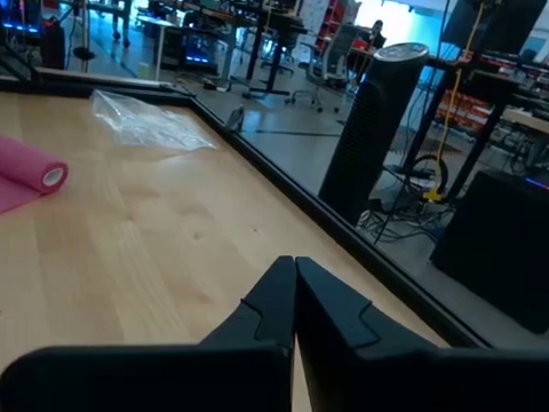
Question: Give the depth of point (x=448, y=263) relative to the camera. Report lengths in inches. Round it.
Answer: 79 in

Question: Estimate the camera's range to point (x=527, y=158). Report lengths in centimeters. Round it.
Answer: 237 cm

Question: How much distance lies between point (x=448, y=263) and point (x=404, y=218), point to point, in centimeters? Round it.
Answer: 55 cm

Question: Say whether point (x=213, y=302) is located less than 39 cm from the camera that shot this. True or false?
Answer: true

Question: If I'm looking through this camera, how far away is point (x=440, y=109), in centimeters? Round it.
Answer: 298 cm

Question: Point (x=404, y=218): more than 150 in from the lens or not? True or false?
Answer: false

